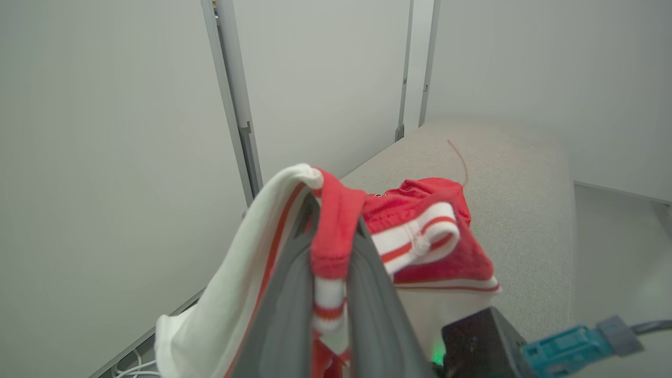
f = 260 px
The depth of the spot at (289, 44) is 0.754 m.
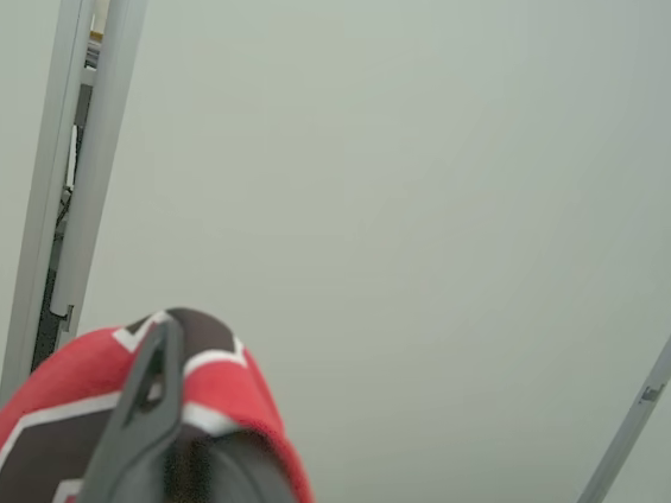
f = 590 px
The depth of the spot at (495, 109) is 0.793 m.
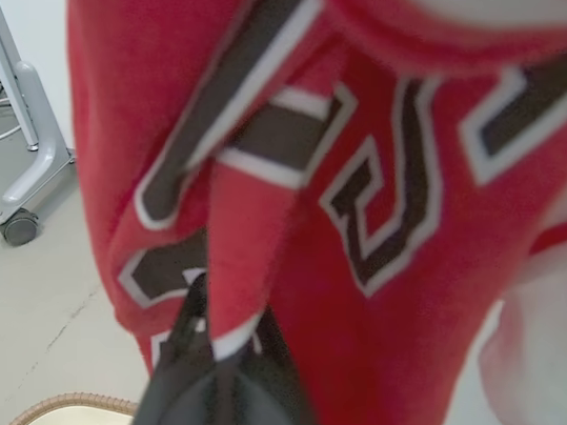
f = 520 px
The depth of the spot at (122, 415) is 0.439 m.
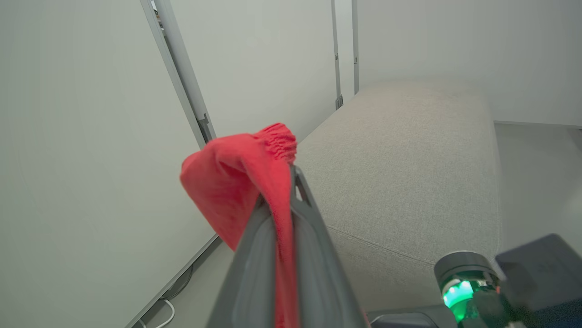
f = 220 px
The depth of the spot at (428, 111) is 0.742 m.
